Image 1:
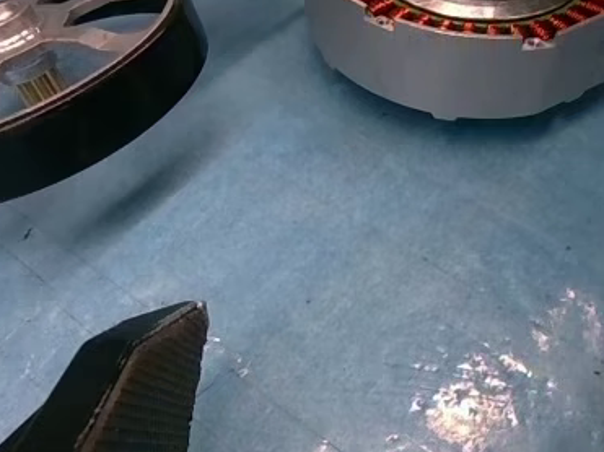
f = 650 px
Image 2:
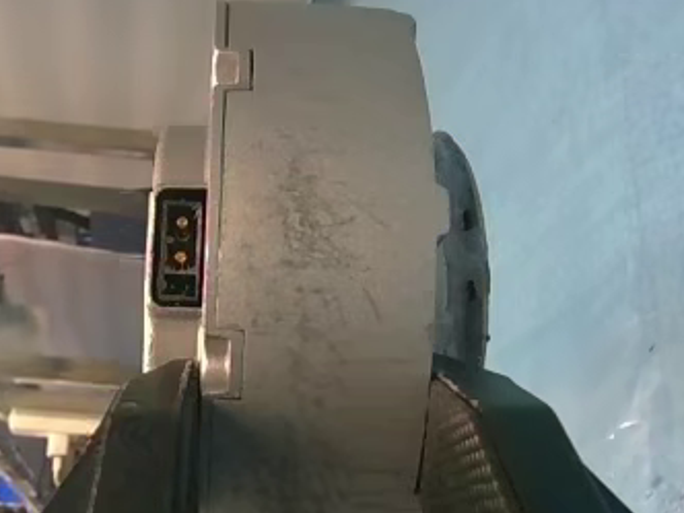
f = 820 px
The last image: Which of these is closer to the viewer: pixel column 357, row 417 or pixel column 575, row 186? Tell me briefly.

pixel column 357, row 417

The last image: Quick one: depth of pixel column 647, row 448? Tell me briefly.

I'd say 0.238 metres.

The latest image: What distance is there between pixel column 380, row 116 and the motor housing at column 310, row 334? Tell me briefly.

Close to 0.029 metres.

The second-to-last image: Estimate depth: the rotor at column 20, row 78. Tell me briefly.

That's 0.142 metres.

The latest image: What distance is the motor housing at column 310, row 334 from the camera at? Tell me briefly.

That's 0.089 metres.

